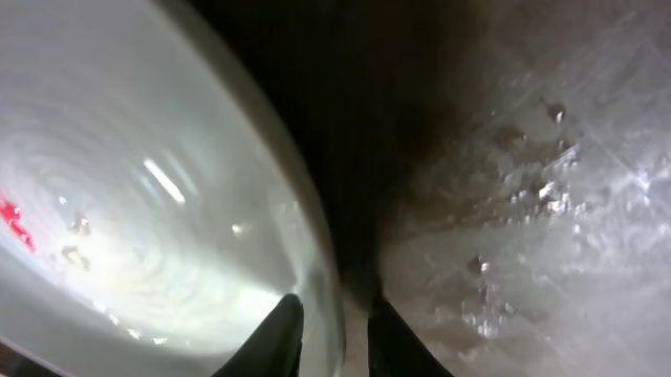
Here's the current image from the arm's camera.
The z-distance from the camera to point (563, 206) is seven centimetres.
Seen from the camera, point (344, 325) lies further off than point (322, 154) by about three centimetres.
The distance separating point (563, 206) and point (344, 325) is roughly seven centimetres.
The distance between the camera and point (390, 293) comes out to ten centimetres.
The range from the camera to point (185, 114) is eight centimetres.
Point (269, 82) lies at roughly seven centimetres from the camera.
Between point (269, 82) and point (322, 154), the distance is two centimetres.
In the real scene, point (390, 293) and point (185, 114) are separated by seven centimetres, point to point.
